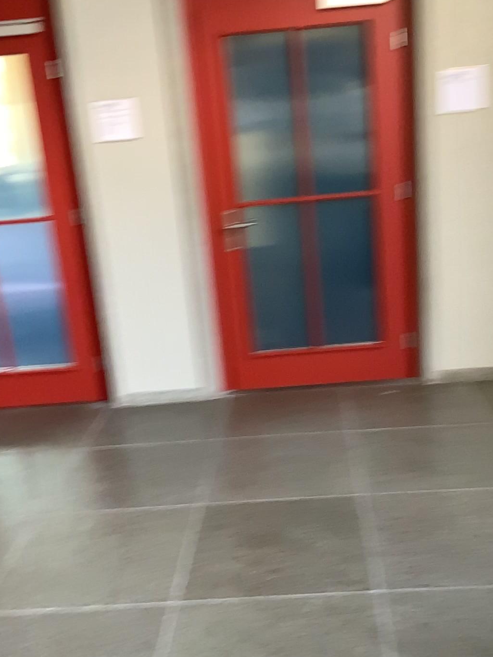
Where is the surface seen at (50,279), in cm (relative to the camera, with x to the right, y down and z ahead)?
(-117, -29, 462)

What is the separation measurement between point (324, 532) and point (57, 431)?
1.86 metres

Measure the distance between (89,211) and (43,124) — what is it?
523 mm

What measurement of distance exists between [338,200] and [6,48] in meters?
1.95

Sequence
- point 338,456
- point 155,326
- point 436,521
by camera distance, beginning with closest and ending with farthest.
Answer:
point 436,521 < point 338,456 < point 155,326

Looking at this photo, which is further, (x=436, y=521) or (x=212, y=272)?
(x=212, y=272)

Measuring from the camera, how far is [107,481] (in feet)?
11.6

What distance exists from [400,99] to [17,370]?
2756 millimetres

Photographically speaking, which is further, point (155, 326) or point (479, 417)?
point (155, 326)

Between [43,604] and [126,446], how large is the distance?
4.39ft

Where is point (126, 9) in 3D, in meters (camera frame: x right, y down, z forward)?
(-0.62, -1.64, 3.98)

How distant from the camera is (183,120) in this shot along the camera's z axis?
4141 mm

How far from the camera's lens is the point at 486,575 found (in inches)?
100

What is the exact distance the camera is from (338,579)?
2.62 meters

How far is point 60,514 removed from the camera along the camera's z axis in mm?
3275

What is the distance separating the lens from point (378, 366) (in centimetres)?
447

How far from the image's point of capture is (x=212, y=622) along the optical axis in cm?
245

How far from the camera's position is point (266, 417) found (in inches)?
163

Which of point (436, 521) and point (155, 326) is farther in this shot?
point (155, 326)

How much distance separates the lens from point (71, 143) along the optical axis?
422 centimetres

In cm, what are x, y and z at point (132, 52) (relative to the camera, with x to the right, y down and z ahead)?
(-59, -144, 404)

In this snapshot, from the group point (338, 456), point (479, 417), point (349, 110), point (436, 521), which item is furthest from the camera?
point (349, 110)

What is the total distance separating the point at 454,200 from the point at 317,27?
1180 mm
